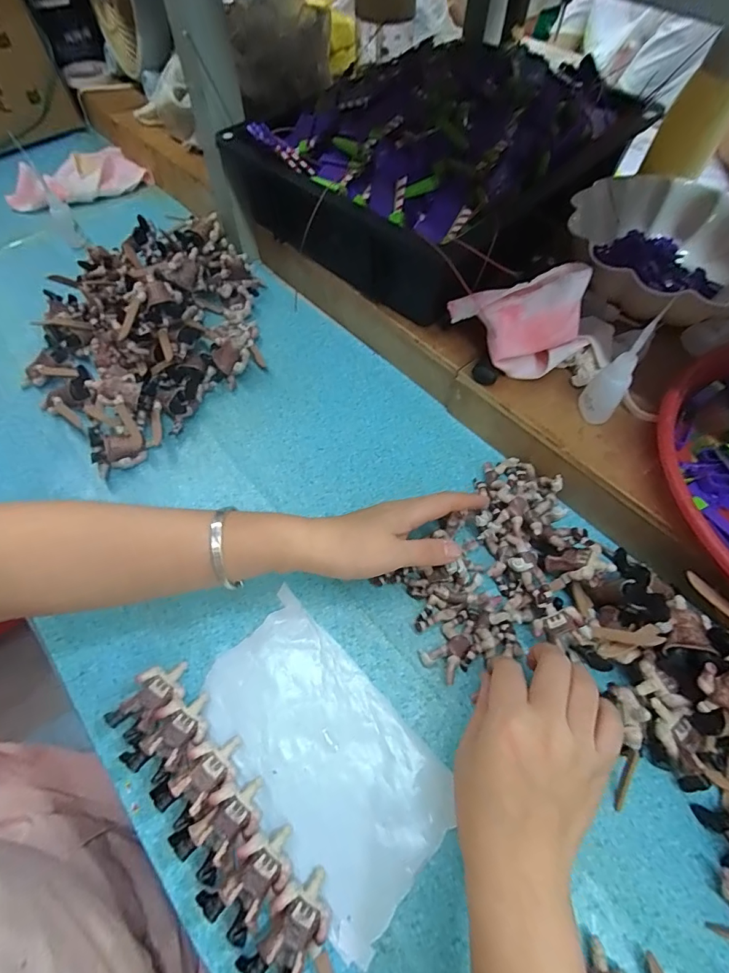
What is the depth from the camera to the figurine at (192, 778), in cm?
29.5
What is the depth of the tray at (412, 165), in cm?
47.8
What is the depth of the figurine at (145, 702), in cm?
31.9
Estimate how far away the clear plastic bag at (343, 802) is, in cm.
31.2
